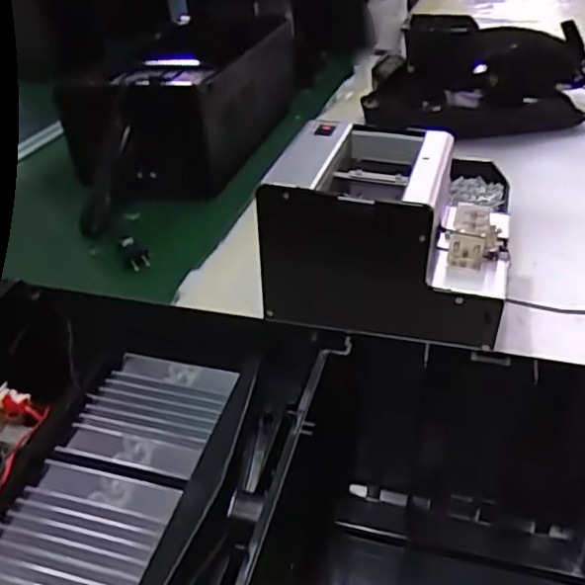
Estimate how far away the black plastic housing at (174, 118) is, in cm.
87.2
